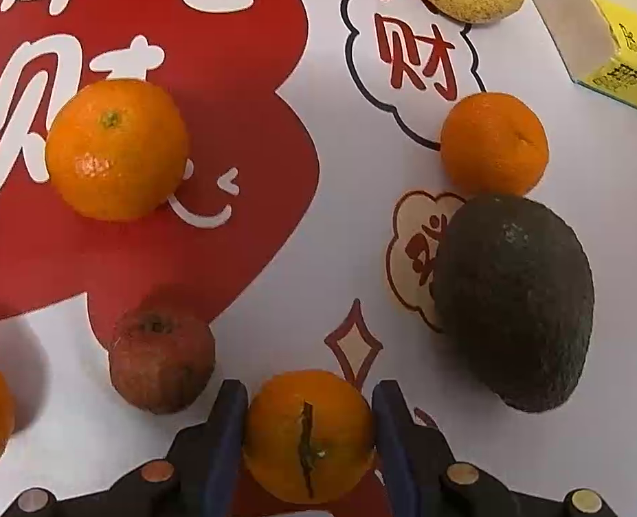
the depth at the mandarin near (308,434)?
0.100 meters
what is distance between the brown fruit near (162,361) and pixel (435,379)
0.099 meters
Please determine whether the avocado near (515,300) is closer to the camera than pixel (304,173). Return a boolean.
True
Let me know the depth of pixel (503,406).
0.156 meters
